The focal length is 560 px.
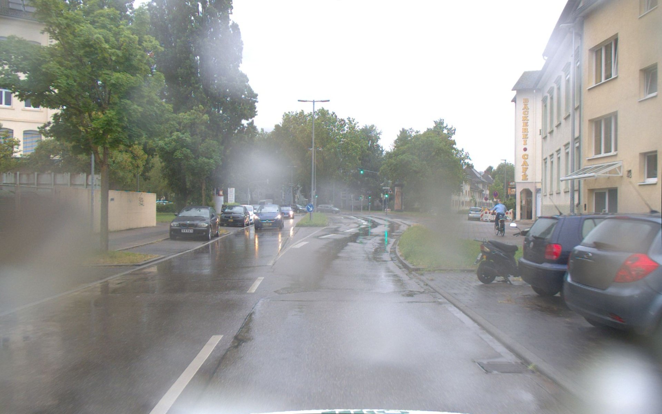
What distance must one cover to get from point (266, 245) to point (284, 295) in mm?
24757

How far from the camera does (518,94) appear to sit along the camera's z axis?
54474 millimetres

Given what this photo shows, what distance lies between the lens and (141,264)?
14122 mm

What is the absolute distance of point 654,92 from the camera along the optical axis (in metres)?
18.2

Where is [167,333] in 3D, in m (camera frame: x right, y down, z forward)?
(-2.02, 1.49, 6.68)

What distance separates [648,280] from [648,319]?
0.37 metres

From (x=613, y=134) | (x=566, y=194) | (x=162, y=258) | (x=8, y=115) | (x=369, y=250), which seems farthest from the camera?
(x=8, y=115)

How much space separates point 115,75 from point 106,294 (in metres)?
5.61

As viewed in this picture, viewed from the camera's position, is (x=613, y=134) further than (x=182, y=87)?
No

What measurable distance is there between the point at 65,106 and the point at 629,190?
704 inches

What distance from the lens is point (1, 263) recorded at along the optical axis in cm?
1337

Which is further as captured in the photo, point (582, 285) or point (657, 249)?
point (582, 285)

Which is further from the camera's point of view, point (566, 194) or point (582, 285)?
point (566, 194)

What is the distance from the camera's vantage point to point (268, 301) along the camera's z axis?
9.06m

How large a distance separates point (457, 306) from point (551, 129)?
25.6m

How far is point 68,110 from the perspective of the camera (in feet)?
53.6

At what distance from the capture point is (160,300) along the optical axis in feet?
29.7

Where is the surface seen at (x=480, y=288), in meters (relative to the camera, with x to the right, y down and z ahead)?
(2.70, 1.50, 10.41)

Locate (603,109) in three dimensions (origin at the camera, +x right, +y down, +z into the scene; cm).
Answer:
(1004, -335, 2089)

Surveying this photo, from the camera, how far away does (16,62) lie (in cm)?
1415

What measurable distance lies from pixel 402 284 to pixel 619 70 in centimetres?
1410

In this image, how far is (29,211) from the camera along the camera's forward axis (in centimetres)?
1917

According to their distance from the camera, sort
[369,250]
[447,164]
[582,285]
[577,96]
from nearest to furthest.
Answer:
[582,285]
[369,250]
[577,96]
[447,164]
